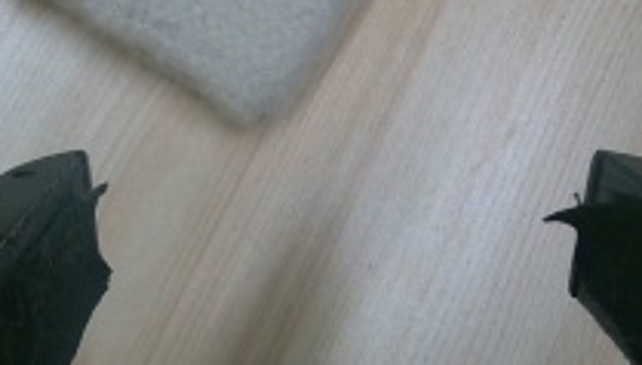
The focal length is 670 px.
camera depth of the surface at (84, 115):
0.158 metres.
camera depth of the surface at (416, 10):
0.179 metres.
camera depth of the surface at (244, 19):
0.154 metres.
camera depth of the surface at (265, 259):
0.160 metres.
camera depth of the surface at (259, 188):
0.163 metres.
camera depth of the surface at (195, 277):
0.156 metres.
